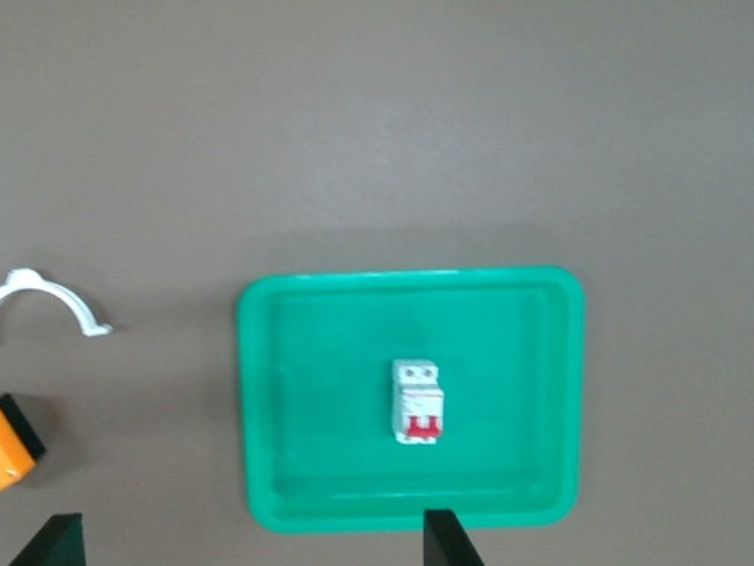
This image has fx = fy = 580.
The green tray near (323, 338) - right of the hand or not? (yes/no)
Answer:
yes
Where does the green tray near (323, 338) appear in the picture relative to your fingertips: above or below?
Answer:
above
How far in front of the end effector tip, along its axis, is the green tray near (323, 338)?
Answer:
approximately 42.5 cm
